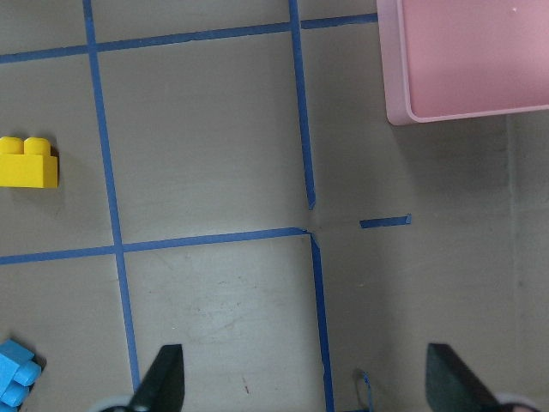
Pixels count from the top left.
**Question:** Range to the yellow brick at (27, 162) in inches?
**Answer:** It's about 17.7 inches away.

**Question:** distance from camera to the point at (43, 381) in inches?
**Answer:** Close to 19.9 inches.

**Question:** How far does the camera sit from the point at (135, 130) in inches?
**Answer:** It's roughly 18.7 inches from the lens.

